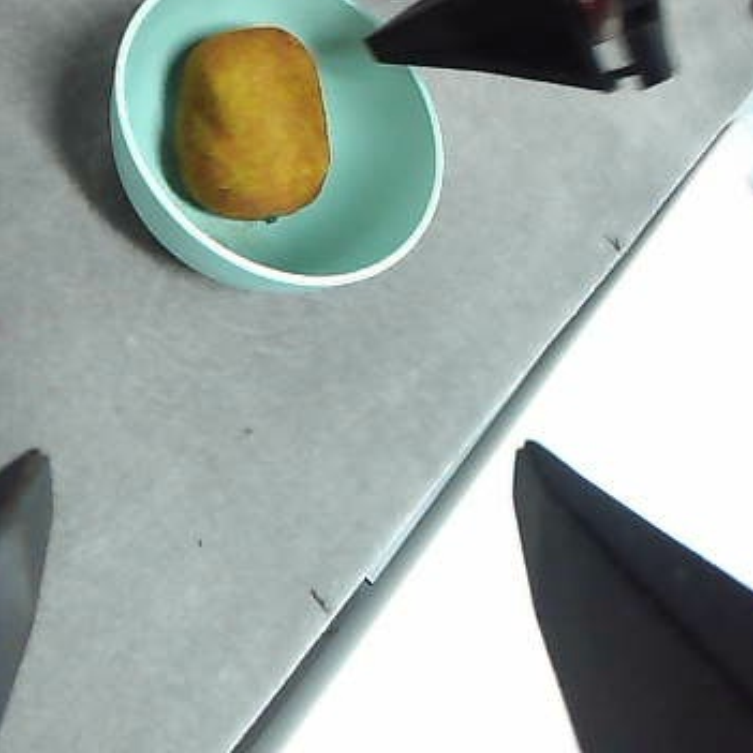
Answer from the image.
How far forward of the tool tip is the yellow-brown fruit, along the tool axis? 216 mm
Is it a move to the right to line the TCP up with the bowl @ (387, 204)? Yes
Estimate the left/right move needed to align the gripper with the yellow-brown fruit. Left 13 mm
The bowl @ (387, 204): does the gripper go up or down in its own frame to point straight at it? Down
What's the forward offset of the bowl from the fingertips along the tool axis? 232 mm
